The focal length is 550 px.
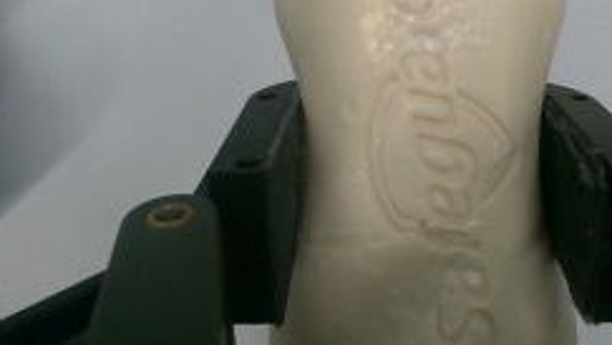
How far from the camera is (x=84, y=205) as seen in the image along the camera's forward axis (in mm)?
191

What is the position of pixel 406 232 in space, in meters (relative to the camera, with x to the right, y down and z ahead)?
(0.014, 0.008, 0.075)

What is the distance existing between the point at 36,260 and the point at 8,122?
0.154ft

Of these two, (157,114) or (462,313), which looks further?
(157,114)

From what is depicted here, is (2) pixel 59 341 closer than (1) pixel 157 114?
Yes

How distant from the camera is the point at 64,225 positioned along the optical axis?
19.1cm

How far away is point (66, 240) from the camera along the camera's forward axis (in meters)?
0.191

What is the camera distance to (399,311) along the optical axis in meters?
0.074

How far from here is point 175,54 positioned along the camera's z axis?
0.193m

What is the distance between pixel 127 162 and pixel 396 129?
5.38 inches

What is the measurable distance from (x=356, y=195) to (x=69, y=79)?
0.493 ft

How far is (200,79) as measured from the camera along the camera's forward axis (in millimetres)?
191

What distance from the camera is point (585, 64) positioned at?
180mm

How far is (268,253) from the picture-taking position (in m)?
0.076

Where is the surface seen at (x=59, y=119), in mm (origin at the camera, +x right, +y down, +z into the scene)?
(-81, -18, 194)

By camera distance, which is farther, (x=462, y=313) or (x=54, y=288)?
(x=54, y=288)

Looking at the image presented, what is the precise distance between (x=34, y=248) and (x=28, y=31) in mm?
73

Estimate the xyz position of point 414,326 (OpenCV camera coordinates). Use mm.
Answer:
(15, 21, 74)

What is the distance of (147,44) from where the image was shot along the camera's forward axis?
0.194 m

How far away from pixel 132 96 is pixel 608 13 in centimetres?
17.0

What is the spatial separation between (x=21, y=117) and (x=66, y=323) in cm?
14.4
